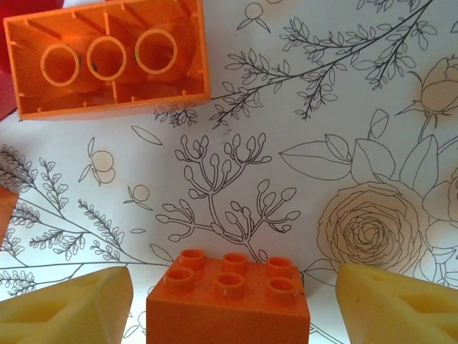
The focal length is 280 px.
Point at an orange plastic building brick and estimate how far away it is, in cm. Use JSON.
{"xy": [231, 300], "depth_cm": 8.1}
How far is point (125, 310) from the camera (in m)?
0.090
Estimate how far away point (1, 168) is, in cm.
11.8
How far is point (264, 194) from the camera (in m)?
0.106
